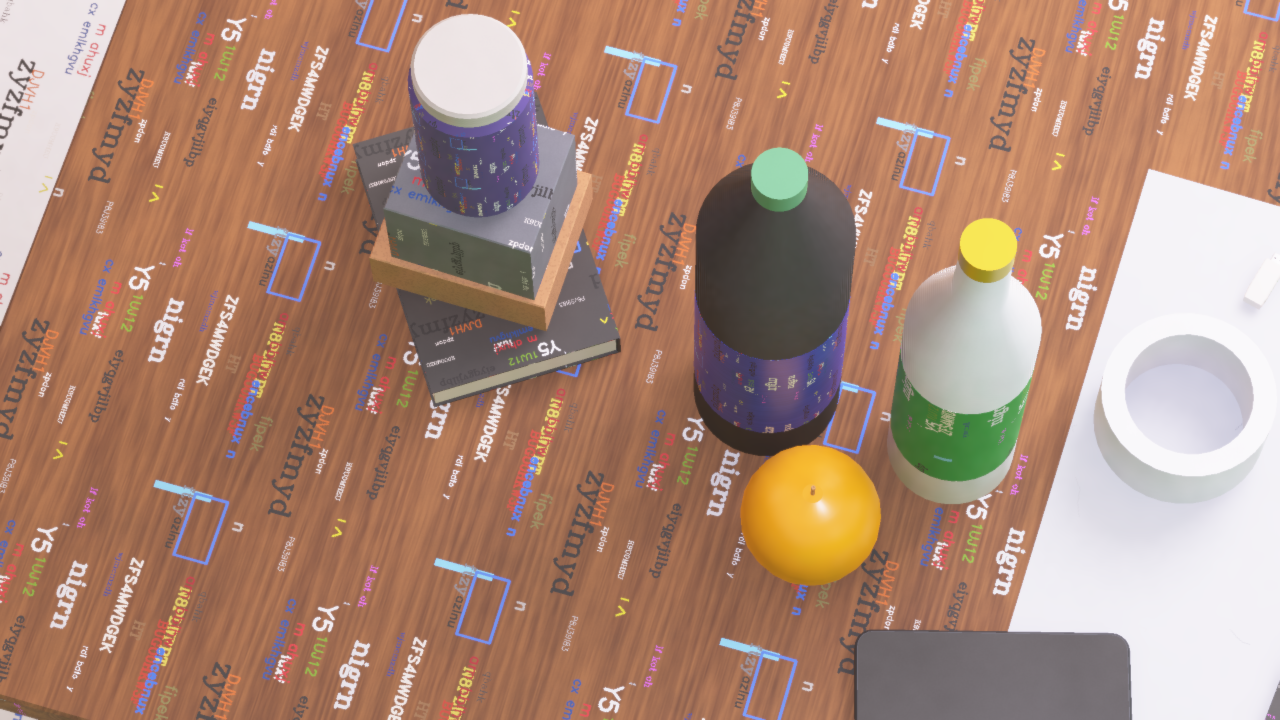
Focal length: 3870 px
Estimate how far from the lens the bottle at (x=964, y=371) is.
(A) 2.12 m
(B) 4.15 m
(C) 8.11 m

A

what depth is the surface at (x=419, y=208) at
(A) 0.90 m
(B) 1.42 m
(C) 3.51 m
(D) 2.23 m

D

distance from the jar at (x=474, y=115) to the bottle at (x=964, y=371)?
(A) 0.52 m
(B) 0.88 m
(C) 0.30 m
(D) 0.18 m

C

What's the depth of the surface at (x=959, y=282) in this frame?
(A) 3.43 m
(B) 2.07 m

B

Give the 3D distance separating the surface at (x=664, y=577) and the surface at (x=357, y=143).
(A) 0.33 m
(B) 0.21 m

A

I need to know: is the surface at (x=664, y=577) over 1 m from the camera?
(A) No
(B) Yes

B

